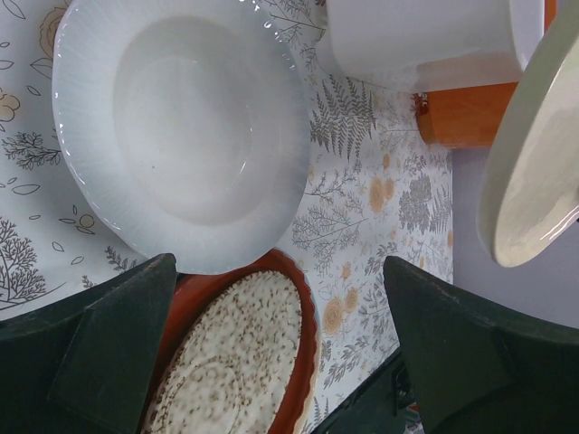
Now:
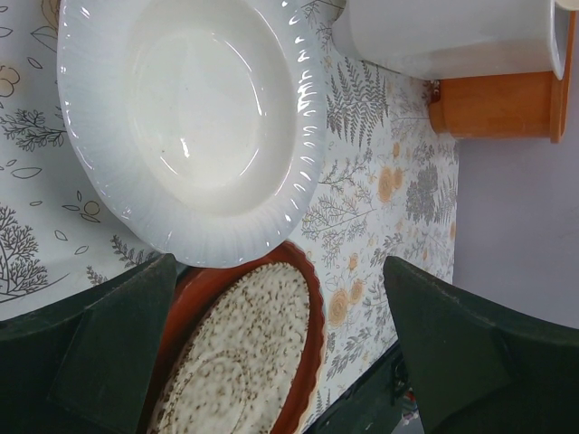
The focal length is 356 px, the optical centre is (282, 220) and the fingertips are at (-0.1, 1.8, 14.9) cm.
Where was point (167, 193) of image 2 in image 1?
[156, 205]
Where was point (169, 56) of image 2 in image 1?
[158, 80]
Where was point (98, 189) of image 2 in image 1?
[90, 201]
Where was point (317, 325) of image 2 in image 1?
[310, 332]
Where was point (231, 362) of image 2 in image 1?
[223, 367]
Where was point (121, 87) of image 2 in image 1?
[111, 109]
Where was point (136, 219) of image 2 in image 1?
[126, 229]
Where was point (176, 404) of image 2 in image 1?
[170, 408]
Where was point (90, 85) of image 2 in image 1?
[81, 108]
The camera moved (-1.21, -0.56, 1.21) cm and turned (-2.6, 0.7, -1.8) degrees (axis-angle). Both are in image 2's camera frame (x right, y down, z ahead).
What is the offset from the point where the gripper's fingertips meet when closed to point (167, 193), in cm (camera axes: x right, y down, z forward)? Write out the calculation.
Match in image 1: (156, 205)
Lens distortion: small
Without the rotation = (156, 205) rotated by (2.6, -0.7, 1.8) degrees = (151, 185)
Shift in x = 151 - 167 = -16 px
Pixels from centre = 151 - 282 = -131 px
Depth = (focal length * move right - pixels from centre * move ahead) / shift = (356 * (-1.21) - (-131) * 1.21) / (-16) = (-430.76 - (-158.51)) / (-16) = -272.25 / (-16) = 17.0 cm
Right of the camera = (x - centre x) * depth / focal length = (167 - 282) * 17.0 / 356 = -5.5 cm
Down from the camera = (y - centre y) * depth / focal length = (193 - 220) * 17.0 / 356 = -1.3 cm
From the fingertips = (right, down, depth) - fingertips = (-5.5, -1.3, 17.0) - (-0.1, 1.8, 14.9) = (-5.4, -3.1, 2.1) cm
Between the fingers? no
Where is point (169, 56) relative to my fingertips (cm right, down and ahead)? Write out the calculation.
Match in image 1: (158, 80)
Lens distortion: small
Without the rotation = (158, 80) rotated by (2.6, -0.7, 1.8) degrees = (155, 56)
Shift in x = 155 - 169 = -14 px
Pixels from centre = 155 - 282 = -127 px
Depth = (focal length * move right - pixels from centre * move ahead) / shift = (356 * (-1.21) - (-127) * 1.21) / (-14) = (-430.76 - (-153.67)) / (-14) = -277.09 / (-14) = 19.8 cm
Right of the camera = (x - centre x) * depth / focal length = (169 - 282) * 19.8 / 356 = -6.3 cm
Down from the camera = (y - centre y) * depth / focal length = (56 - 220) * 19.8 / 356 = -9.1 cm
From the fingertips = (right, down, depth) - fingertips = (-6.3, -9.1, 19.8) - (-0.1, 1.8, 14.9) = (-6.2, -10.9, 4.9) cm
Between the fingers? no
